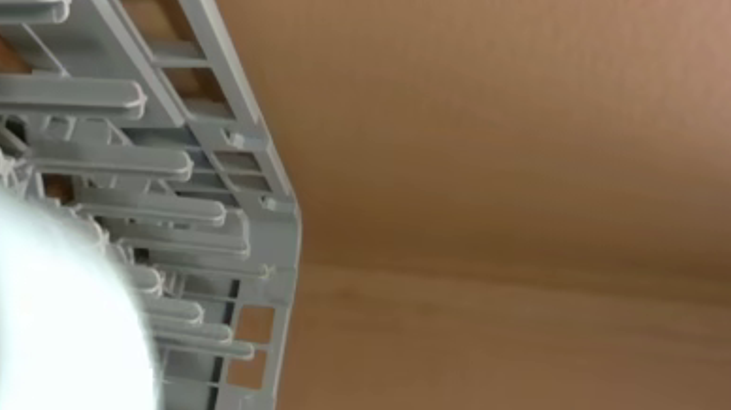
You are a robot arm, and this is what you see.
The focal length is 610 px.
d_depth(point (x=453, y=345), point (x=368, y=51)): 29 cm
estimated 3D distance, point (x=306, y=57) to point (x=552, y=10): 11 cm
true distance point (x=522, y=85) to point (x=368, y=51): 7 cm
distance camera to point (x=552, y=10): 25 cm
point (x=306, y=57) z-depth: 29 cm
